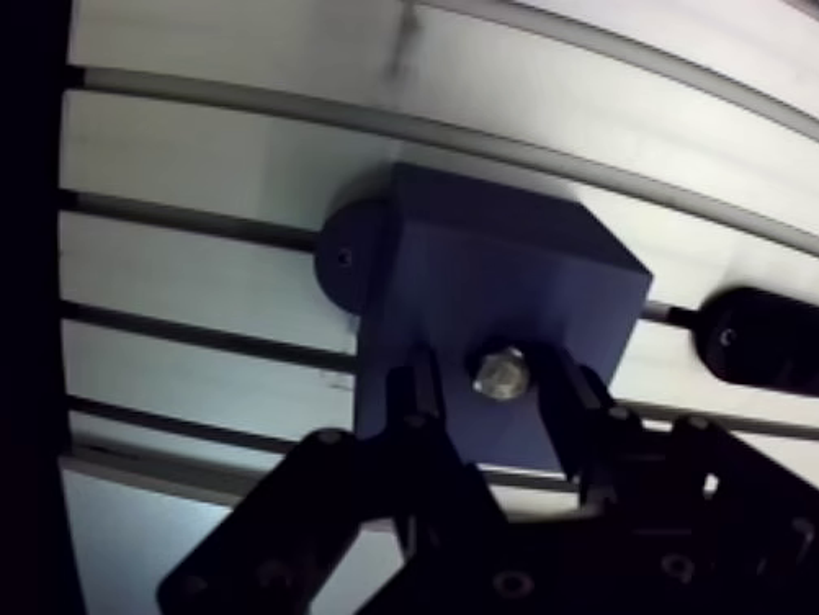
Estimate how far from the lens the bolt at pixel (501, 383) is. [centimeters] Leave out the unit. 17.5
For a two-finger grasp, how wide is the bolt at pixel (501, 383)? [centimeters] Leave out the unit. 1.5
